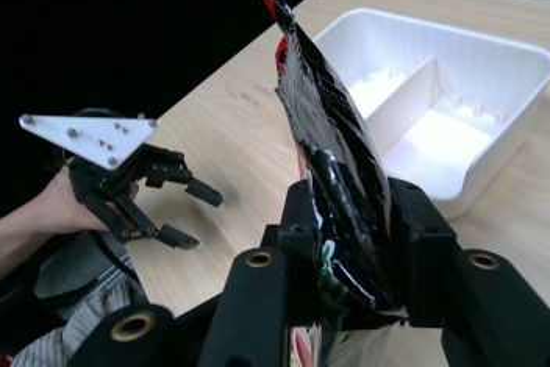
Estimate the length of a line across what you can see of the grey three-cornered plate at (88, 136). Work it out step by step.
True size ≈ 3.7 cm
Edge pixels: (86, 159), (87, 117)
Apparent size = √((87 - 86)² + (159 - 117)²) = 42 px
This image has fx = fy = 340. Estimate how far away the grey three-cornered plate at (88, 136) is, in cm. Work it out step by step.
Distance from the camera = focal length × true size / apparent size = 340 × 3.7 / 42 = 30.0 cm
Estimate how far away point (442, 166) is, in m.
0.342
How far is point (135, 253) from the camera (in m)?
0.422
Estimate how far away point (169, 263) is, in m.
0.397
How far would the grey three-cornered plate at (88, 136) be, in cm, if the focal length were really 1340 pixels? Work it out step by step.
Distance from the camera = focal length × true size / apparent size = 1340 × 3.7 / 42 = 118.0 cm
